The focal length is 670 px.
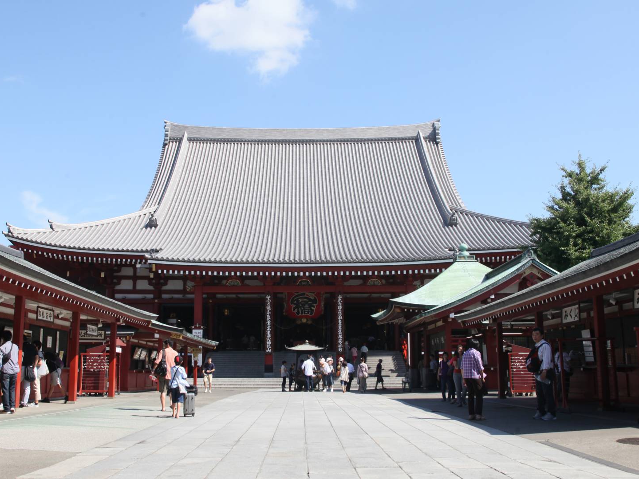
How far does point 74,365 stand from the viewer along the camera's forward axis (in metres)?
16.6

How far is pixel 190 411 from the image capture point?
1335 centimetres

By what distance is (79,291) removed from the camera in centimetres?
1430

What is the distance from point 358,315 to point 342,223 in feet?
17.1

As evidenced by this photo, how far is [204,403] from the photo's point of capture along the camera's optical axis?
699 inches

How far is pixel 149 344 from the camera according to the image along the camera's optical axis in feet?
82.0

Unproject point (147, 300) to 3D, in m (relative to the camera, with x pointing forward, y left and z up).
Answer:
(33.21, 8.62, -3.06)

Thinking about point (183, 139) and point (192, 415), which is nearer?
point (192, 415)

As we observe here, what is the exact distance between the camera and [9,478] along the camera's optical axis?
20.0 ft

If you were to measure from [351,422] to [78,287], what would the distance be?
6.52 meters

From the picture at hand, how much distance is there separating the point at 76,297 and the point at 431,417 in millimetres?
7983

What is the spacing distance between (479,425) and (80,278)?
2547 cm

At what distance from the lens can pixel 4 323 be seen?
15.7 metres

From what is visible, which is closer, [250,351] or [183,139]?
[250,351]

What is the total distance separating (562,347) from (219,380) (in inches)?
760

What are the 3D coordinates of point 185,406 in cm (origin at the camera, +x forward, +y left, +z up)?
(1319, 266, -332)

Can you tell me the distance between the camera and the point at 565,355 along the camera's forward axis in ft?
50.8

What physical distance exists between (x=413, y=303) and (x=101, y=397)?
10.3 m

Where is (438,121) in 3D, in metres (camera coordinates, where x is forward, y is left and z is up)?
(45.75, -8.08, 8.06)

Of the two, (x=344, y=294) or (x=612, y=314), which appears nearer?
(x=612, y=314)

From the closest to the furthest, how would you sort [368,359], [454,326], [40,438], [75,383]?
[40,438] < [75,383] < [454,326] < [368,359]

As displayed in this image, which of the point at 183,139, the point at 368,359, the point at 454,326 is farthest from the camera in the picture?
the point at 183,139

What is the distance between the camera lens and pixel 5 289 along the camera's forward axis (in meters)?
12.6
